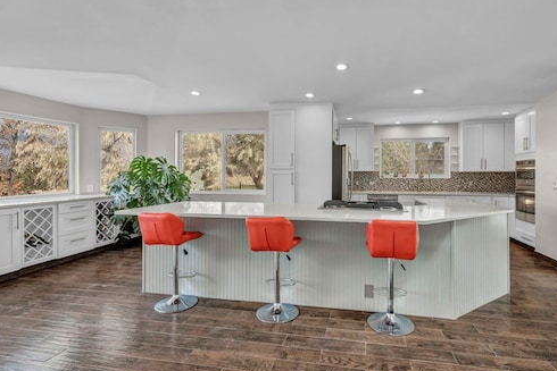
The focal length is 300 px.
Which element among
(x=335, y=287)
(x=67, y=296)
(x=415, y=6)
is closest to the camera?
(x=415, y=6)

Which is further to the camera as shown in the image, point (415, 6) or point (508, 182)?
point (508, 182)

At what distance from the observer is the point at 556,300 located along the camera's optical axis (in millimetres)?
2747

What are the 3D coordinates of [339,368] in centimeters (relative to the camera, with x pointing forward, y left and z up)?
(194, -40, -117)

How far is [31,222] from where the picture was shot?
417cm

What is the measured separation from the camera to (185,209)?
3.07 m

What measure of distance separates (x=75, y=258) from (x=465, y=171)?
7.03 meters

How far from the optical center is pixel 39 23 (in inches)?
94.2

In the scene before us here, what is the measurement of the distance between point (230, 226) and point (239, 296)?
702mm

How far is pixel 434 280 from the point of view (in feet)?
8.28

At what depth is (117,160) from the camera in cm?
584

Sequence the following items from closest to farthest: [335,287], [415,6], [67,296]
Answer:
[415,6]
[335,287]
[67,296]

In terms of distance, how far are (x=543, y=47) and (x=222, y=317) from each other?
3724 millimetres

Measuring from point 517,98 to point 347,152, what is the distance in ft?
8.83

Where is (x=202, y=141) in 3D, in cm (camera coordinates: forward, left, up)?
(611, 146, 89)

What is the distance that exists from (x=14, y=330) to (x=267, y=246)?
2098 millimetres

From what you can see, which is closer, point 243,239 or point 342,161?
point 243,239

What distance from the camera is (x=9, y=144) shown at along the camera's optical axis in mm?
4551

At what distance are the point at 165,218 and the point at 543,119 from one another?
519cm

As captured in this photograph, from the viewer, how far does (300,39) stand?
2.49 meters

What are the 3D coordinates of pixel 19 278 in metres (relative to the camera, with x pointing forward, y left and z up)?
(3.95, 3.05, -1.10)

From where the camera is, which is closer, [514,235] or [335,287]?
[335,287]

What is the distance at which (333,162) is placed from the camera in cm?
410
